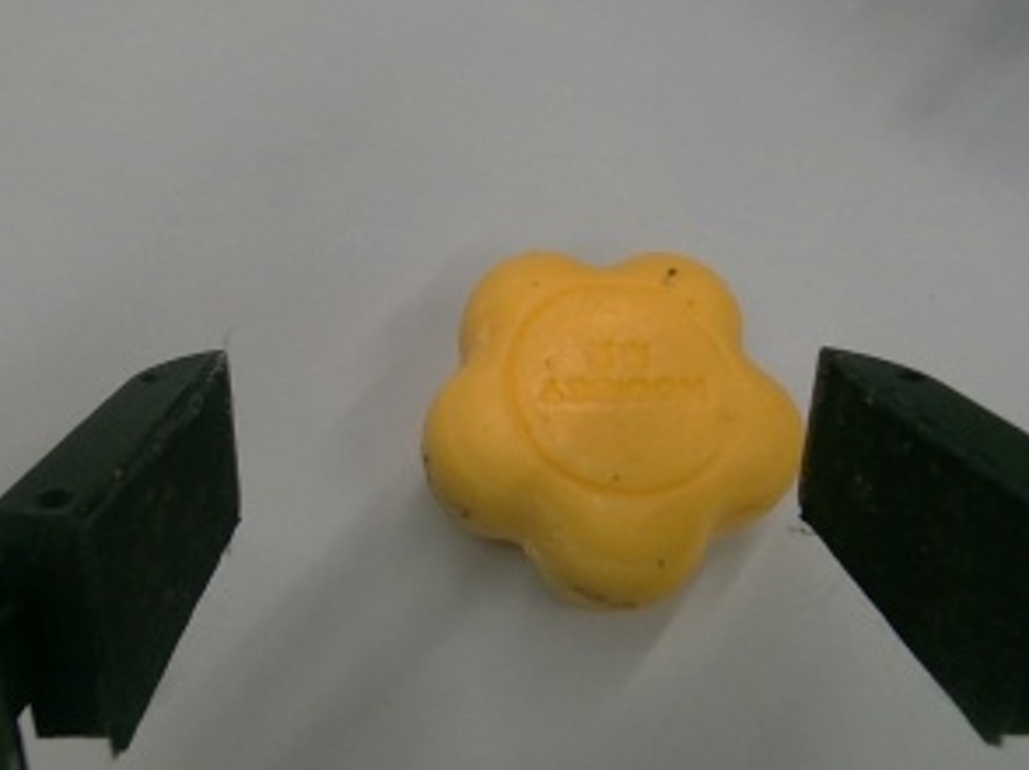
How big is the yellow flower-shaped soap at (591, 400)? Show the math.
True size: about 5.9 cm
Endpoints: (468, 314), (754, 515)
Size in pixels = sqrt((754 - 468)^2 + (515 - 314)^2) = 350 px
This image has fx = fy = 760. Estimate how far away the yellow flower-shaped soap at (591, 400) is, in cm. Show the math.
Distance = focal length * true size / size in pixels = 760 * 5.9 / 350 = 12.8 cm
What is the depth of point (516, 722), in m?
0.134
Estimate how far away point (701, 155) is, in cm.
19.1
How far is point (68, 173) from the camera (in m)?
0.187
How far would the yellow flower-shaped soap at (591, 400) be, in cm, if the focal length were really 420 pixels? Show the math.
Distance = focal length * true size / size in pixels = 420 * 5.9 / 350 = 7.1 cm
